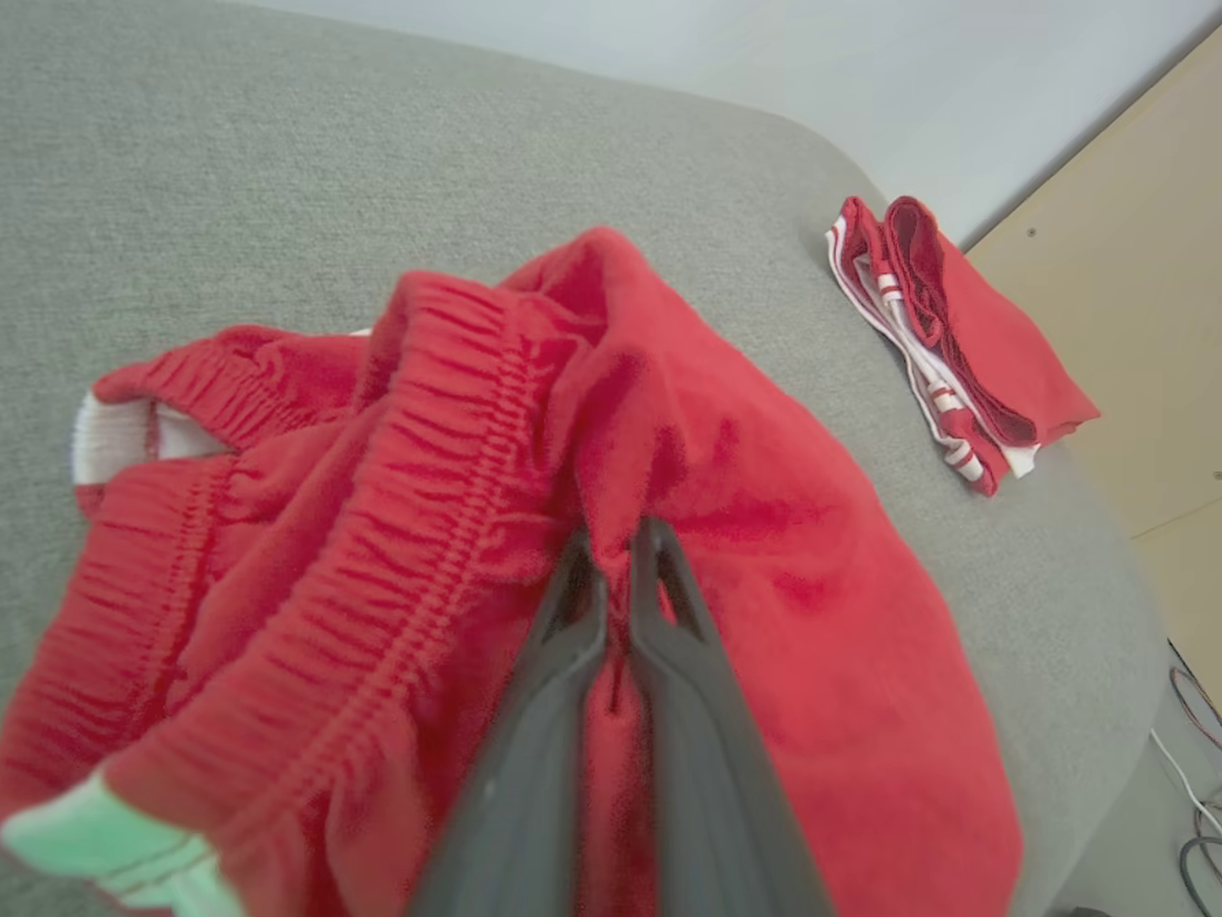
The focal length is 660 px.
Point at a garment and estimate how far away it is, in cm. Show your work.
Pixel: (1002, 402)
Edge pixels: (850, 199), (1034, 453)
Apparent span = √((1034 - 850)² + (453 - 199)²) = 314 px
True span ≈ 16.8 cm
Distance from the camera = focal length × true span / apparent span = 660 × 16.8 / 314 = 35.3 cm
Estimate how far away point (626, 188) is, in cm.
31.1
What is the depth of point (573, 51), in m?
0.511
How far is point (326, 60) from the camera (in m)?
0.260
